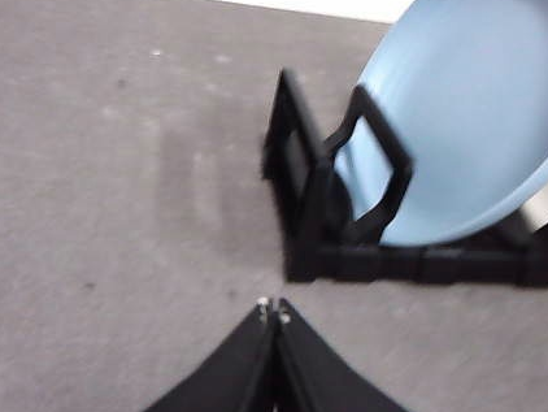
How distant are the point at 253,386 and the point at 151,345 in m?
0.191

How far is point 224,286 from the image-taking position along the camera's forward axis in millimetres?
320

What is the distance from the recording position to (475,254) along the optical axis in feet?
1.172

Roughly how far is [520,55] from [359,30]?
428mm

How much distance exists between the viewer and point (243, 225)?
36.8cm

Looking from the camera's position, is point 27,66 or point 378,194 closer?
point 378,194

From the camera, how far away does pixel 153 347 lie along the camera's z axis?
278 mm

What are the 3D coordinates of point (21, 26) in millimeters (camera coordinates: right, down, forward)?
(-239, -170, 558)

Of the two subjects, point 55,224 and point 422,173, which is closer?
point 55,224

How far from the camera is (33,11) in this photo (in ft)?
1.960

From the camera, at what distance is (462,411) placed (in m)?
0.281

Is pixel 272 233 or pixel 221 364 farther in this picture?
pixel 272 233

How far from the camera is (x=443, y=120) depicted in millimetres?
377

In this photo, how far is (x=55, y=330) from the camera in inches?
10.80

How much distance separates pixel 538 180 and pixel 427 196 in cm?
8.8

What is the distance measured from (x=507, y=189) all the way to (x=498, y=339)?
0.284ft

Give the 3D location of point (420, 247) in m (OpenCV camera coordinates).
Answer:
(0.087, 0.025, 0.350)
